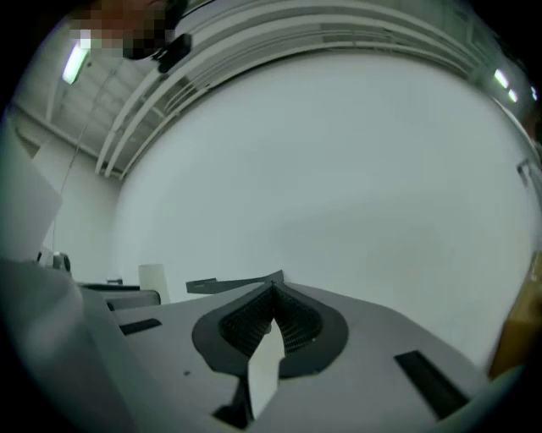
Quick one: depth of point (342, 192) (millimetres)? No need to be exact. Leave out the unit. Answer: 225
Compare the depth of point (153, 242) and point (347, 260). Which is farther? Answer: point (153, 242)
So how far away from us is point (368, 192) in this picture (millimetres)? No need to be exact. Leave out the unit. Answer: 206
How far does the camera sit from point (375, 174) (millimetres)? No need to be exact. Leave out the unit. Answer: 207
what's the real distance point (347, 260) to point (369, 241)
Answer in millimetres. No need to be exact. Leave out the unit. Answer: 51
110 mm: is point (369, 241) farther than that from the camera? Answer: Yep
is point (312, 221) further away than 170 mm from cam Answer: Yep
